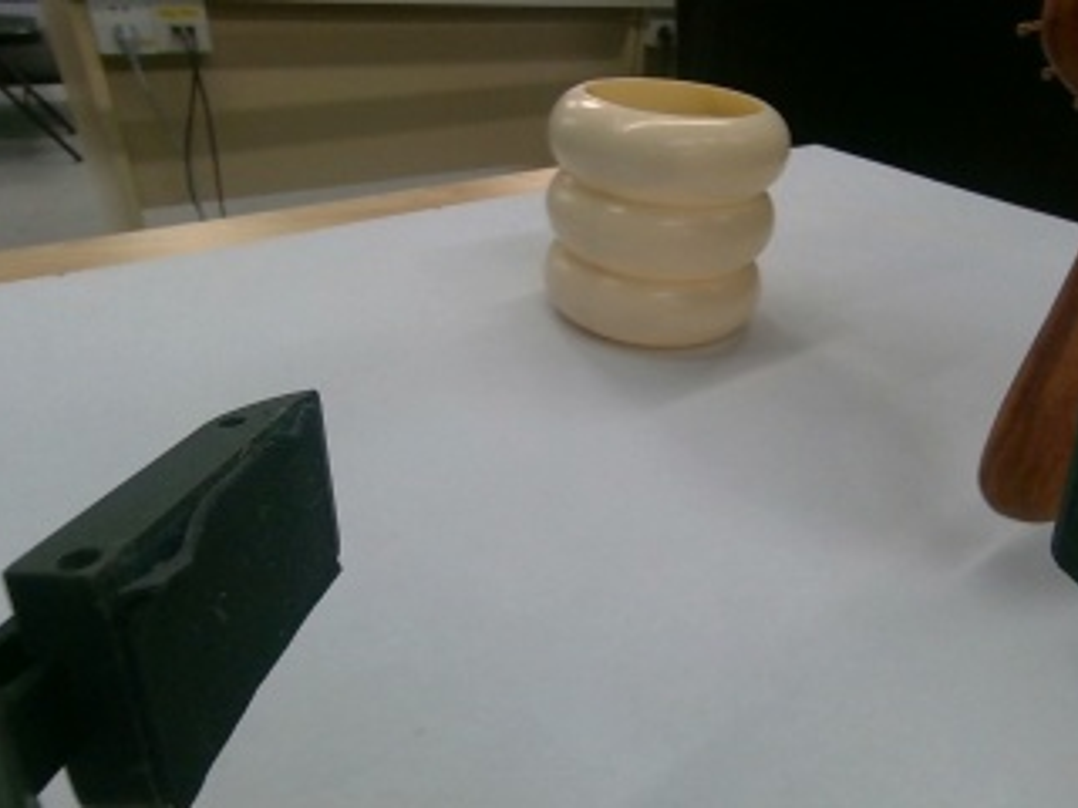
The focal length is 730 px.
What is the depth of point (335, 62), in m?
1.42
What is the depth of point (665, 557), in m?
0.23
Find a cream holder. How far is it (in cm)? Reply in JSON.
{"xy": [668, 146], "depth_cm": 28.1}
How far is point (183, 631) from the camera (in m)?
0.06
